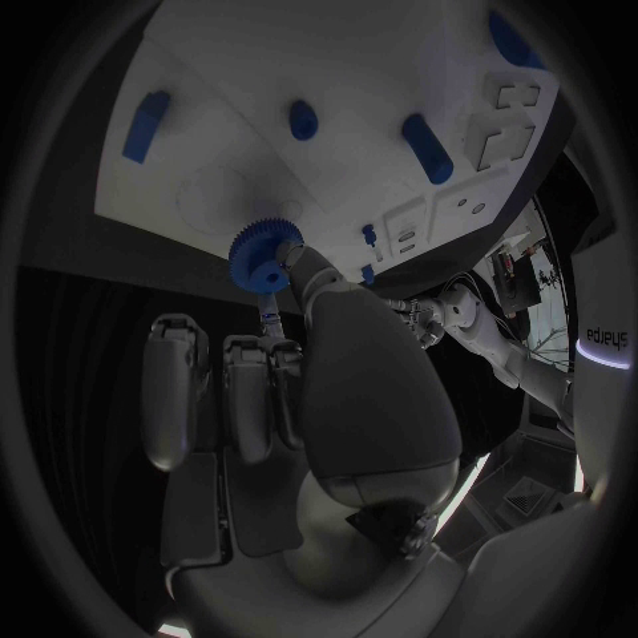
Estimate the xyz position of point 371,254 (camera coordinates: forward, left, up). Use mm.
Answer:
(267, -89, 81)

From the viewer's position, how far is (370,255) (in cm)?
27.1

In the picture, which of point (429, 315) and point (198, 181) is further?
point (429, 315)

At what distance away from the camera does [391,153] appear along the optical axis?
0.323 ft

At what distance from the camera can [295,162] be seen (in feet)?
0.32

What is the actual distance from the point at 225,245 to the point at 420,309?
15.04 inches

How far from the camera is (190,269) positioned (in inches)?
6.96

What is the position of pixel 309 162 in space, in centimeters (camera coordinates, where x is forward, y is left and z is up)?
(9.9, 0.4, 8.1)

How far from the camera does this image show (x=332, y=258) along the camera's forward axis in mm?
249

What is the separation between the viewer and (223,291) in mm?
253

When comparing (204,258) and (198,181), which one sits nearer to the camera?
(198,181)

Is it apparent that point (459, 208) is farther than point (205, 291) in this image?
No

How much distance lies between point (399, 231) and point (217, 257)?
0.734 ft

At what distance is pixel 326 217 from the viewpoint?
17.0 cm

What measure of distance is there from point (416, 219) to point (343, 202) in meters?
0.12

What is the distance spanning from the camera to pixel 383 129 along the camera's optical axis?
0.08 metres

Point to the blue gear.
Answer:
[265, 254]

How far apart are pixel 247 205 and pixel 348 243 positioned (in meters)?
0.14
